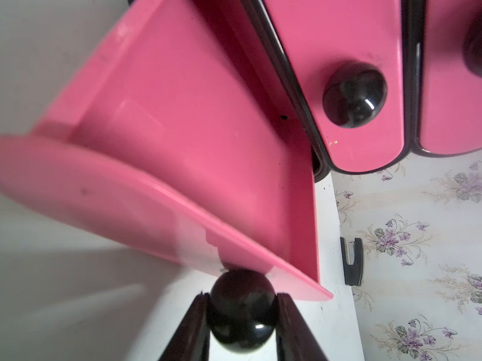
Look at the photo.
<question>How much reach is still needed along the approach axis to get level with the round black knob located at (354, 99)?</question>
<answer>5 centimeters</answer>
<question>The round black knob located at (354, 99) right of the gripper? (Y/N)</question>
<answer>Y</answer>
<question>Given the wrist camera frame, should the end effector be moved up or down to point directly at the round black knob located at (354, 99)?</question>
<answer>up</answer>
